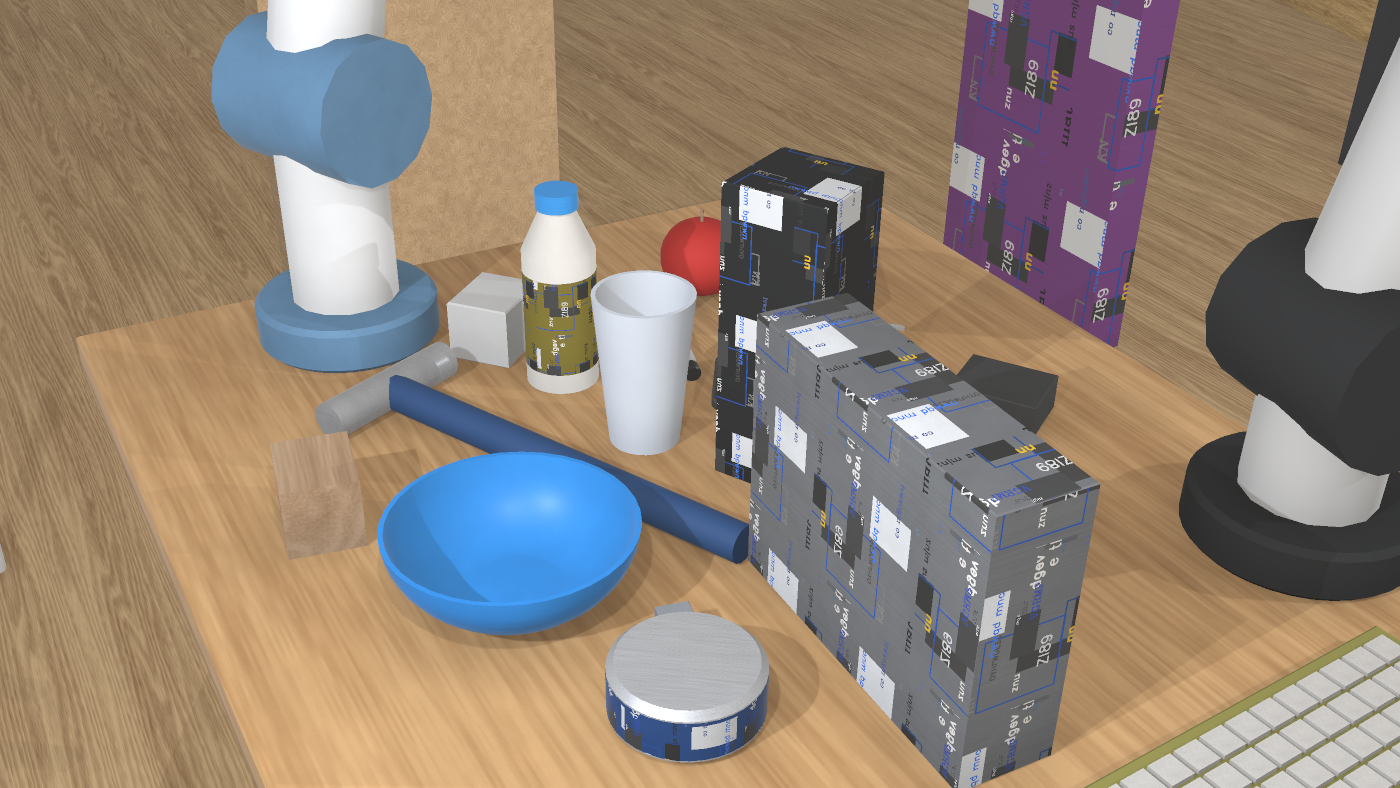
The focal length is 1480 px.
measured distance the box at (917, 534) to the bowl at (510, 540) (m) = 0.290
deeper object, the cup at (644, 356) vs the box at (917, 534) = cup
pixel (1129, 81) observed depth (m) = 2.522
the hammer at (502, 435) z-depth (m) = 0.969
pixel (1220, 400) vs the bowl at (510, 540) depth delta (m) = 1.765
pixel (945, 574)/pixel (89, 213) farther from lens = pixel (89, 213)
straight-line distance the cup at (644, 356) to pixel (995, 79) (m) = 2.056
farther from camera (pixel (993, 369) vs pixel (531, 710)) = pixel (993, 369)
